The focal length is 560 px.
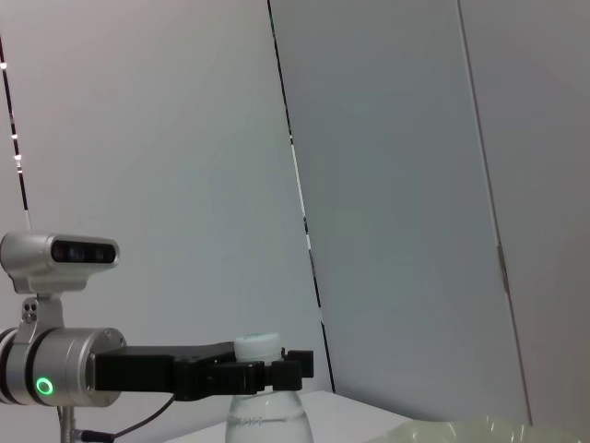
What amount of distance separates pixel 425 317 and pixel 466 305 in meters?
0.076

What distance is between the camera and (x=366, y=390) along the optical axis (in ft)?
2.716

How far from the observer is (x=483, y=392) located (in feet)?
2.019

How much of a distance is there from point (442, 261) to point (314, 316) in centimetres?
32.2

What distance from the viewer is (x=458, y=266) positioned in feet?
2.036

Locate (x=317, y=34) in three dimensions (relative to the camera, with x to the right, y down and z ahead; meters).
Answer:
(0.023, -0.273, 0.811)

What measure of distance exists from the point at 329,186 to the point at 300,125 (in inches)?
4.84

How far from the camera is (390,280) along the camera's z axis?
0.736 metres

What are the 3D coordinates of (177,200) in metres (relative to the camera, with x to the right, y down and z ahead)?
(-0.184, -0.033, 0.829)

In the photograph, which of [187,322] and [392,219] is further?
[187,322]

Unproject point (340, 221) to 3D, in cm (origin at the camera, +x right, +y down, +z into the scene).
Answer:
(5.8, -0.2, 82.3)

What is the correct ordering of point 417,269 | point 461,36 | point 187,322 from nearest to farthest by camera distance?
point 461,36 < point 417,269 < point 187,322

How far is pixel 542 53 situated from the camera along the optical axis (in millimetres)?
495

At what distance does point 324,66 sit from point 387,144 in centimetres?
18.2

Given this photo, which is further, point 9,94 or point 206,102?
point 206,102

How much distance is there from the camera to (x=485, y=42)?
548mm

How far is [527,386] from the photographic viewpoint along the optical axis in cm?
56.1

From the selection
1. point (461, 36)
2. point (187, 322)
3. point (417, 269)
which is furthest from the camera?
point (187, 322)

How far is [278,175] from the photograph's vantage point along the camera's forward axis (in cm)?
90.5

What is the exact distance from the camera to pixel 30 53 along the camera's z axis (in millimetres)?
761

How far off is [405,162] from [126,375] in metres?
0.425

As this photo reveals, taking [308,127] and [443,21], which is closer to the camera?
[443,21]

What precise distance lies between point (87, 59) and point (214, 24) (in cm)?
20.4
